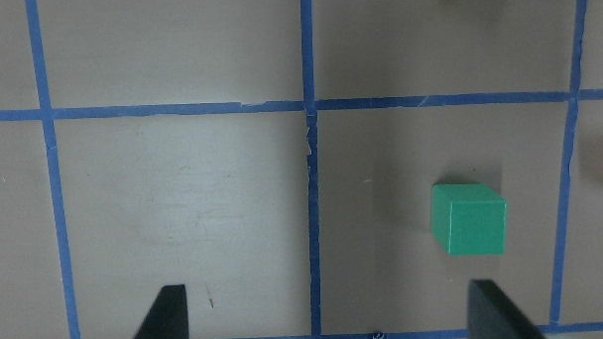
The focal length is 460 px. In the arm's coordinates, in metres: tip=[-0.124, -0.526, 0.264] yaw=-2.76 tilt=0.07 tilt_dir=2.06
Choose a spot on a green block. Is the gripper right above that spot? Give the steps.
Green block: pixel (467, 210)
Spot straight below the gripper: (299, 138)
Error right in the picture ≈ 0.142 m
Error up in the picture ≈ -0.055 m
Picture right, in the arm's axes = (cos(yaw), sin(yaw)) = (cos(-2.76), sin(-2.76)) = (-0.928, -0.372)
Picture up, in the arm's axes = (-sin(yaw), cos(yaw)) = (0.372, -0.928)
Move = error right * picture right + error up * picture up = 0.142 * (-0.928, -0.372) + (-0.055) * (0.372, -0.928) = (-0.152, -0.002) m
New position = tip + move = (-0.124, -0.526) + (-0.152, -0.002) = (-0.276, -0.528) m
Distance to move = sqrt((-0.152)^2 + (-0.002)^2) = 0.152 m
Lined up (within 0.02 m)? 0.152 >= 0.02, so no
